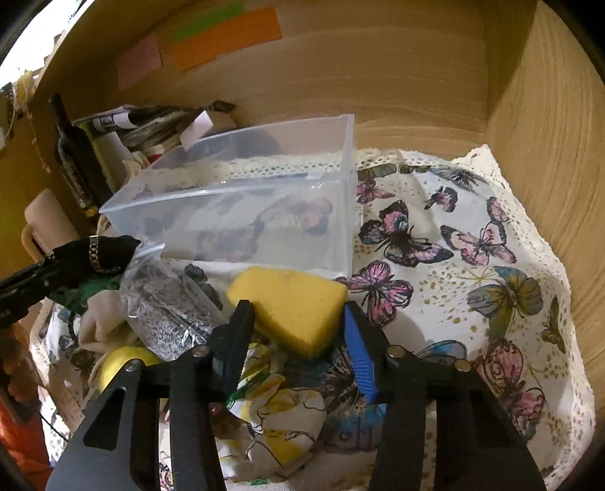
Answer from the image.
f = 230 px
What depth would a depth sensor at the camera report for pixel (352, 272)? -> 16.3 cm
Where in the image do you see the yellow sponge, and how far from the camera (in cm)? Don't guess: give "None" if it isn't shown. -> (291, 302), 11.6 cm
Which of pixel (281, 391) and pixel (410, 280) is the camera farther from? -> pixel (410, 280)
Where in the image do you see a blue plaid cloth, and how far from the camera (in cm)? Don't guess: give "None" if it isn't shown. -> None
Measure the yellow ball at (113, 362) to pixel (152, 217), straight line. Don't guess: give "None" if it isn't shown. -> 12.2 cm
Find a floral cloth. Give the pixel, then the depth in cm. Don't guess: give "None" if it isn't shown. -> (280, 408), 8.3 cm
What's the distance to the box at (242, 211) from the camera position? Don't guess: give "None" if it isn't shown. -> 14.4 cm
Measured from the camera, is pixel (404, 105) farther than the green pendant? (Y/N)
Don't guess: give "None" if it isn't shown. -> None
